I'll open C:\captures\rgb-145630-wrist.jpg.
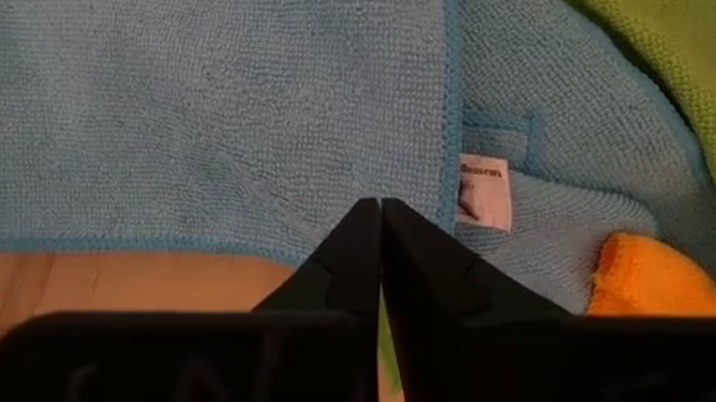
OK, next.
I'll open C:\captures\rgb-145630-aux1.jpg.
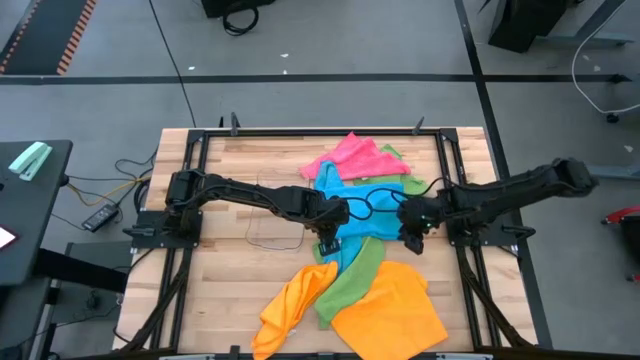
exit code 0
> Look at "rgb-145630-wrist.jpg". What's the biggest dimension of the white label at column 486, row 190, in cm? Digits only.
2.0
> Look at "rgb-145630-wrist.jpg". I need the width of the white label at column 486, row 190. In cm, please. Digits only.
1.4
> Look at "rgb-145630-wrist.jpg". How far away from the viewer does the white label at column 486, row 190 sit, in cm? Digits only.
13.8
